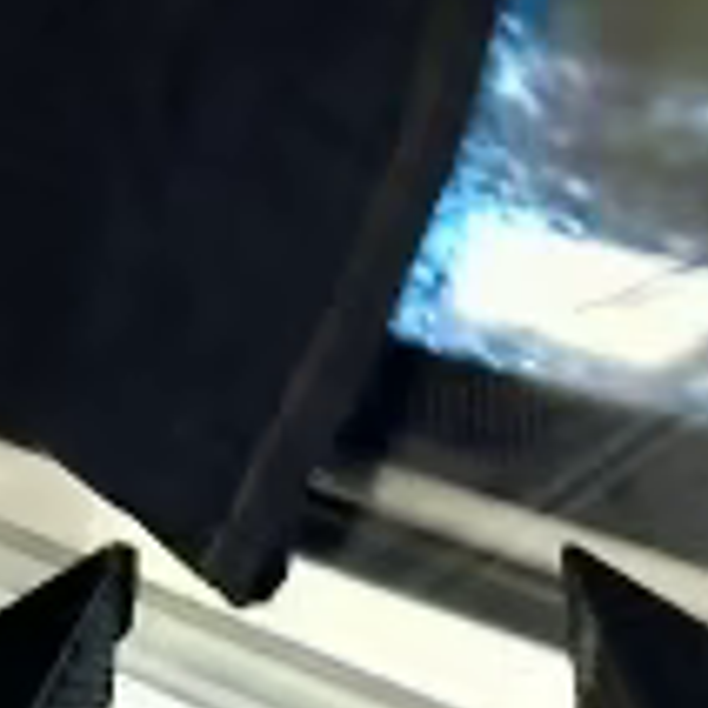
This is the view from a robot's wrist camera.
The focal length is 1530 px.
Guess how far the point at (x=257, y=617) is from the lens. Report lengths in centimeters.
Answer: 38.2 centimeters.
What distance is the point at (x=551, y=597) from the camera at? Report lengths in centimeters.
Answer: 34.2 centimeters.
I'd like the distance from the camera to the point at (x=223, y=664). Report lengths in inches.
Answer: 15.2 inches.
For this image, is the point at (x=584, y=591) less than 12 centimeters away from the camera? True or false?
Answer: False.
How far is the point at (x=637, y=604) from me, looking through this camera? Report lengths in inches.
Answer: 5.9 inches.
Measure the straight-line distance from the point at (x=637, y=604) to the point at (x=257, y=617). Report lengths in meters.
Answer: 0.243 meters.
